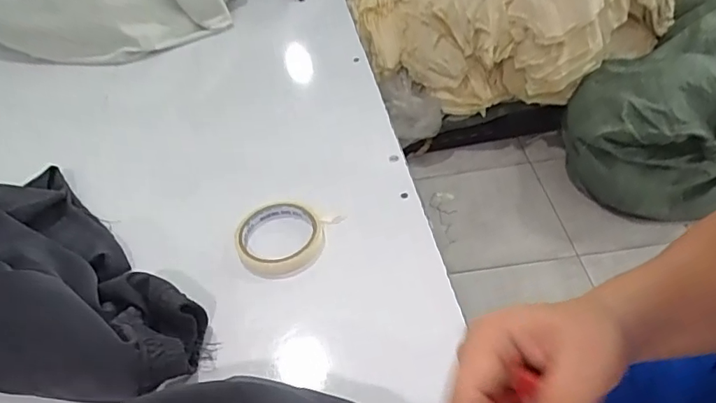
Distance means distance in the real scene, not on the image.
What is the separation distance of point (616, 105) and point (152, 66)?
115.0 cm

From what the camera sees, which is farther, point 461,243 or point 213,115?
point 461,243

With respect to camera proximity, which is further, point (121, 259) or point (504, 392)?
point (121, 259)

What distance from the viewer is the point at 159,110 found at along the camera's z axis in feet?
3.81

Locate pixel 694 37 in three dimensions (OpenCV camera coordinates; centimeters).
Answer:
(94.3, -45.9, 147.1)

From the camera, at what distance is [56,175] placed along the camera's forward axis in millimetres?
665

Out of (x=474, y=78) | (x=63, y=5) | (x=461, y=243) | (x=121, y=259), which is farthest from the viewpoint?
(x=474, y=78)

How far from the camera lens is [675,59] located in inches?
55.00

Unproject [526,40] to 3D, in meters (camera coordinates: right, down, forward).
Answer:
(0.490, -0.467, 1.530)

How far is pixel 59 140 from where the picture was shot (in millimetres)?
1212

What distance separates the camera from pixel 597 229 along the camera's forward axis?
147.0 centimetres

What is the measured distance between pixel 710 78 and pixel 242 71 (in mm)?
1124

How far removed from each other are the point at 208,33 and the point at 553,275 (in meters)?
1.03

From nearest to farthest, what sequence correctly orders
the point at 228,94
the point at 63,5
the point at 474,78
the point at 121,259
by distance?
the point at 121,259 → the point at 63,5 → the point at 228,94 → the point at 474,78

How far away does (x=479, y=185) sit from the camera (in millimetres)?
1659

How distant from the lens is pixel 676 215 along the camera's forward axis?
145.1cm

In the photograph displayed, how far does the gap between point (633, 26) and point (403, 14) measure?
74.3 cm

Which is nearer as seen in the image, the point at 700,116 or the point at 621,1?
the point at 700,116

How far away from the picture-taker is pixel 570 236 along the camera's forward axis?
1.47m

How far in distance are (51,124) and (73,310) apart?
902 mm

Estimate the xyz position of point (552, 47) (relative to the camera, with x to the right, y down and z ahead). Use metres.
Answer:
(0.562, -0.443, 1.517)

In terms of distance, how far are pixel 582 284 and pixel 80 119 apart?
126.3 cm

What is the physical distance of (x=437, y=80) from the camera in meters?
1.68
